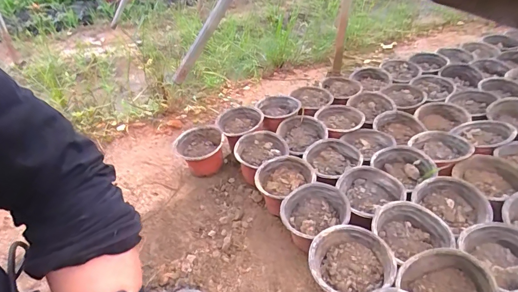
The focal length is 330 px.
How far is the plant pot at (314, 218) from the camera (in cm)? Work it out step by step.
Edge pixels: (287, 230), (342, 192)
Real size ≈ 10.0 cm
Apparent size = √((342 - 287)² + (230 - 192)²) = 67 px
Depth = focal length × real size / apparent size = 330 × 10.0 / 67 = 49.3 cm
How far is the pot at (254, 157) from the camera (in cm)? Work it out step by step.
Edge pixels: (243, 177), (284, 140)
Real size ≈ 10.6 cm
Apparent size = √((284 - 243)² + (177 - 140)²) = 55 px
Depth = focal length × real size / apparent size = 330 × 10.6 / 55 = 63.6 cm
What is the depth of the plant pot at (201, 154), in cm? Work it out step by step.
Edge pixels: (172, 144), (223, 144)
Real size ≈ 10.2 cm
Apparent size = 223 - 172 = 51 px
Depth = focal length × real size / apparent size = 330 × 10.2 / 51 = 66.0 cm
